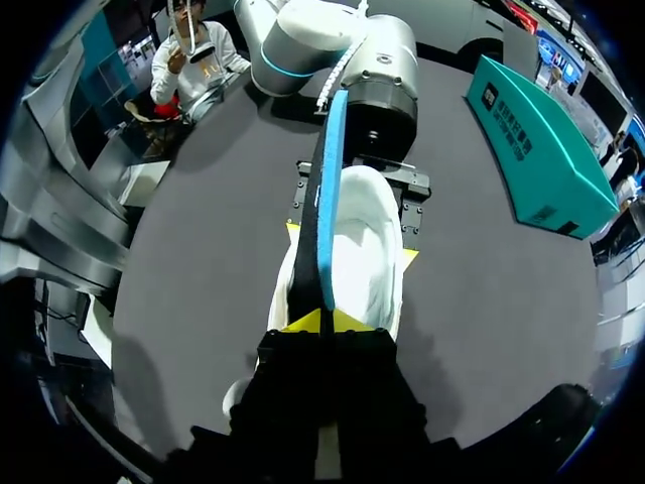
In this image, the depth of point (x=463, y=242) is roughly 23 cm.
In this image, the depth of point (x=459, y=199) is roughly 26 cm.
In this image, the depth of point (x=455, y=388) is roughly 16 cm.
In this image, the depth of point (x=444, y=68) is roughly 48 cm.
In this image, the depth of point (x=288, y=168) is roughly 28 cm.
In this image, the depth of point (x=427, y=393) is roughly 16 cm.
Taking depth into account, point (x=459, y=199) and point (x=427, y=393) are 25 cm apart.
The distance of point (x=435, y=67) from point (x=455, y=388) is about 81 cm.
